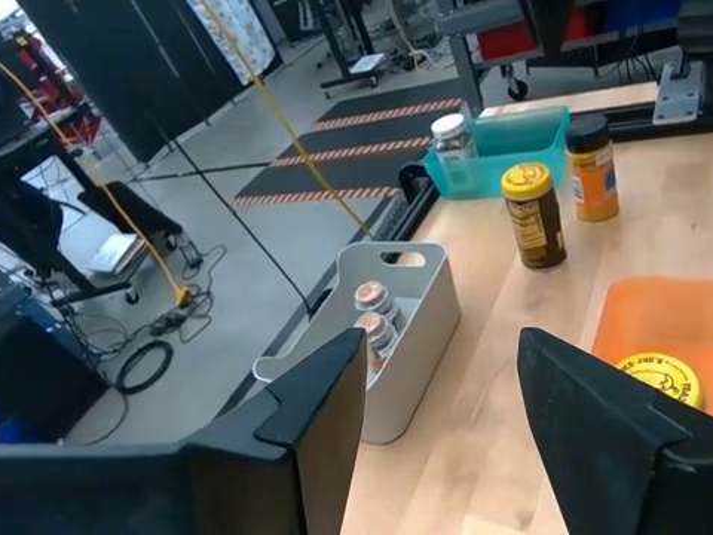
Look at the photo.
[INFO] the jar seen at (531, 199) depth (from camera): 0.470 meters
[INFO] max dimension of the jar seen at (531, 199): 0.115 meters
[INFO] the jar seen at (531, 199) width across: 0.047 meters
[INFO] depth reading for the dark lid seen at (587, 135): 0.494 meters
